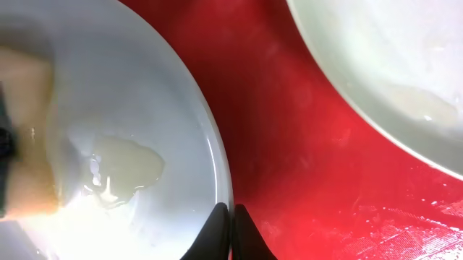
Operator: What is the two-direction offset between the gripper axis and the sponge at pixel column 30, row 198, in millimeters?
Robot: 116 millimeters left, 22 millimeters down
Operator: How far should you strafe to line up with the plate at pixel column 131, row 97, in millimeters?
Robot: 47 millimeters left
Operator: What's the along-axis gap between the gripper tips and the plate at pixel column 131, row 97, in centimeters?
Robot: 3.7 centimeters
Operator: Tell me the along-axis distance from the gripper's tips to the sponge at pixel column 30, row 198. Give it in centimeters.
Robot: 3.3 centimeters
